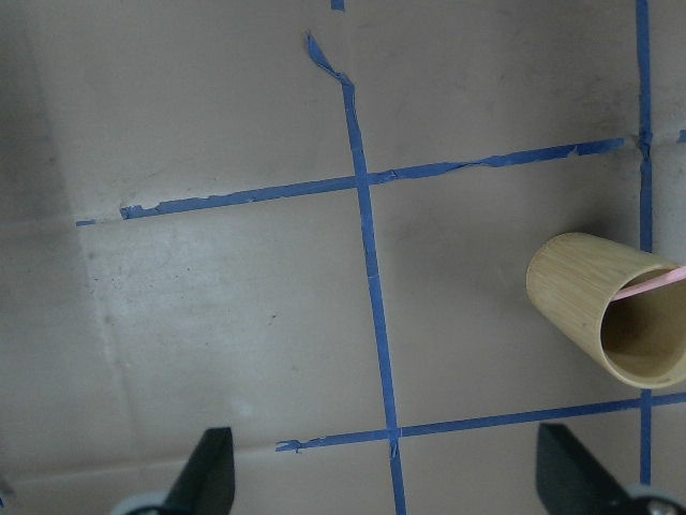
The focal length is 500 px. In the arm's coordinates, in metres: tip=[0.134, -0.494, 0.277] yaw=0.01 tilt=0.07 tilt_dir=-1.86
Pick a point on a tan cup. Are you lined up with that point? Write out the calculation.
Tan cup: pixel (635, 335)
Spot straight below the gripper: (366, 273)
Offset right in the image ≈ 0.204 m
Offset up in the image ≈ -0.038 m
Image right, in the arm's axes = (cos(yaw), sin(yaw)) = (cos(0.01), sin(0.01)) = (1.000, 0.010)
Image up, in the arm's axes = (-sin(yaw), cos(yaw)) = (-0.010, 1.000)
Move = offset right × image right + offset up × image up = 0.204 × (1.000, 0.010) + (-0.038) × (-0.010, 1.000) = (0.204, -0.036) m
New position = tip + move = (0.134, -0.494) + (0.204, -0.036) = (0.338, -0.530) m
Length of the move = √(0.204² + (-0.036)²) = 0.207 m
Lined up (within 0.02 m)? 0.207 ≥ 0.02, so no
